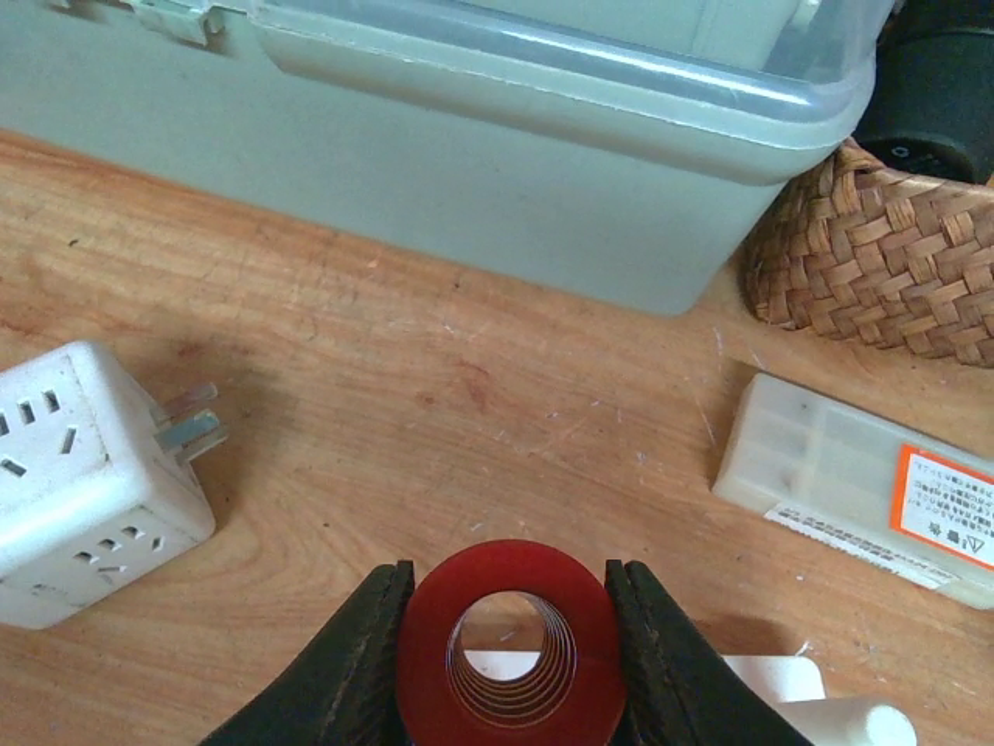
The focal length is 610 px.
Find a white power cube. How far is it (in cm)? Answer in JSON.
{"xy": [101, 496], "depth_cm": 15.4}
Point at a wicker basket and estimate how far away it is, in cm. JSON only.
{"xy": [872, 252], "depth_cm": 20.8}
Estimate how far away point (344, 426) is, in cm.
22.6
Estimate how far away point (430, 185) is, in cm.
21.4
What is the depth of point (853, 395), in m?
0.24
